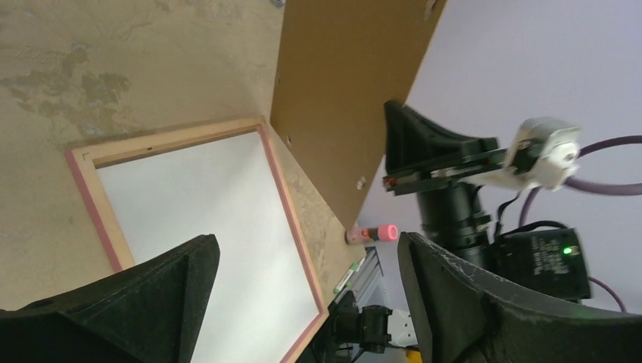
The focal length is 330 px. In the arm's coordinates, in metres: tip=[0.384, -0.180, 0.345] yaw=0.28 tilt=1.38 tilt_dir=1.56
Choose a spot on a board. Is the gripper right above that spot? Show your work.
Board: pixel (175, 185)
Where the gripper would land: (39, 280)
Error right in the image ≈ 0.116 m
Error up in the image ≈ 0.138 m
Image right, in the arm's axes = (cos(yaw), sin(yaw)) = (cos(0.28), sin(0.28)) = (0.961, 0.276)
Image up, in the arm's axes = (-sin(yaw), cos(yaw)) = (-0.276, 0.961)
Move = error right * image right + error up * image up = 0.116 * (0.961, 0.276) + 0.138 * (-0.276, 0.961) = (0.073, 0.165) m
Target = tip + move = (0.384, -0.180) + (0.073, 0.165) = (0.457, -0.015) m
Length of the move = sqrt(0.073^2 + 0.165^2) = 0.180 m
Lined up (within 0.02 m)? 0.180 >= 0.02, so no
